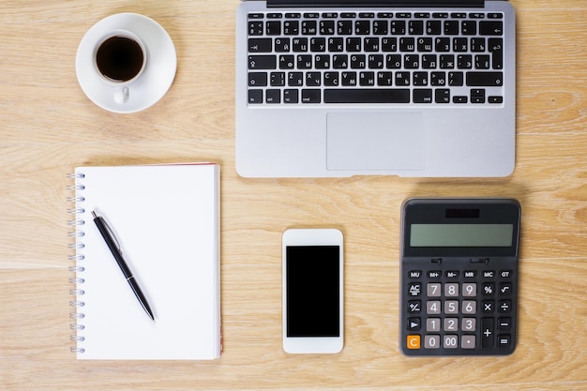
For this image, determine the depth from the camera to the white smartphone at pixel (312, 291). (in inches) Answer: 32.1
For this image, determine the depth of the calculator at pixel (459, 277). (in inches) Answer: 31.7
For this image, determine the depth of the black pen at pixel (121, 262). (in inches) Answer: 31.8
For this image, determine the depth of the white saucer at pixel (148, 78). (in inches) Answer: 31.6
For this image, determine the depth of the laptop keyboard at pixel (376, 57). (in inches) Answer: 31.4
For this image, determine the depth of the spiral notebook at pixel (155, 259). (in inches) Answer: 32.0
